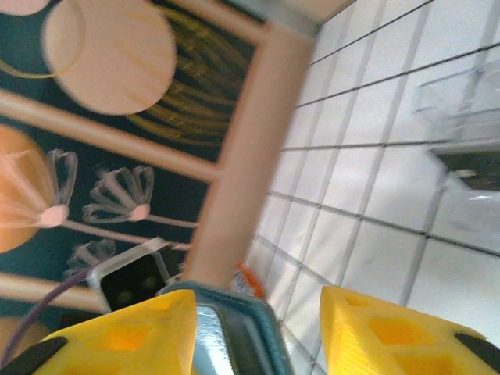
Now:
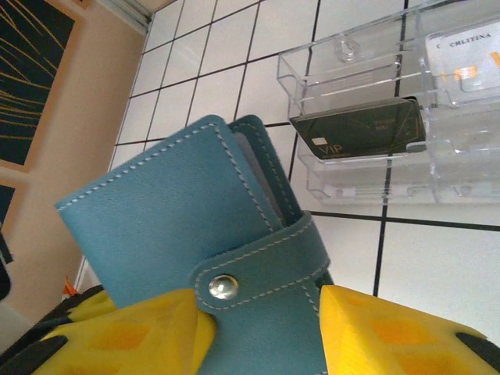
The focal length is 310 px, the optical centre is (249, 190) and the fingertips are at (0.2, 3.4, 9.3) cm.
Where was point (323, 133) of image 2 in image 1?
[472, 165]
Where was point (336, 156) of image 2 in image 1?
[487, 189]
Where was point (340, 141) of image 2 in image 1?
[490, 174]
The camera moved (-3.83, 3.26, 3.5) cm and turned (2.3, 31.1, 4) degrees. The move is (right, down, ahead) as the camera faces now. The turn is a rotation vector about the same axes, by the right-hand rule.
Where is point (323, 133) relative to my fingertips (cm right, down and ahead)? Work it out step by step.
Match in image 1: (472, 165)
Lens distortion: small
Without the rotation = (472, 165) rotated by (-2.3, -31.1, -4) degrees = (273, 174)
Disparity in x = 273 - 323 = -50 px
Pixels from centre = 273 - 249 = 24 px
Depth = (focal length · move right - pixels from centre · move ahead) / disparity = (310 · (-3.83) - 24 · 3.5) / (-50) = (-1187.3 - 84) / (-50) = -1271.3 / (-50) = 25.4 cm
Right of the camera = (x - centre x) · depth / focal length = (323 - 249) · 25.4 / 310 = 6.1 cm
Down from the camera = (y - centre y) · depth / focal length = (133 - 190) · 25.4 / 310 = -4.7 cm
Offset = (right, down, depth) - fingertips = (6.1, -4.7, 25.4) - (0.2, 3.4, 9.3) = (5.9, -8.1, 16.1) cm
If I closed now, would that point be between the fingertips? no
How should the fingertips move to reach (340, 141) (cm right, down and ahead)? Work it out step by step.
Match in image 1: (490, 174)
Lens distortion: small
Without the rotation = (490, 174) rotated by (-2.3, -31.1, -4) degrees = (285, 181)
Disparity in x = 285 - 340 = -55 px
Pixels from centre = 285 - 249 = 36 px
Depth = (focal length · move right - pixels from centre · move ahead) / disparity = (310 · (-3.83) - 36 · 3.5) / (-55) = (-1187.3 - 126) / (-55) = -1313.3 / (-55) = 23.9 cm
Right of the camera = (x - centre x) · depth / focal length = (340 - 249) · 23.9 / 310 = 7.0 cm
Down from the camera = (y - centre y) · depth / focal length = (141 - 190) · 23.9 / 310 = -3.8 cm
Offset = (right, down, depth) - fingertips = (7.0, -3.8, 23.9) - (0.2, 3.4, 9.3) = (6.8, -7.2, 14.6) cm
If I closed now, would that point be between the fingertips? no
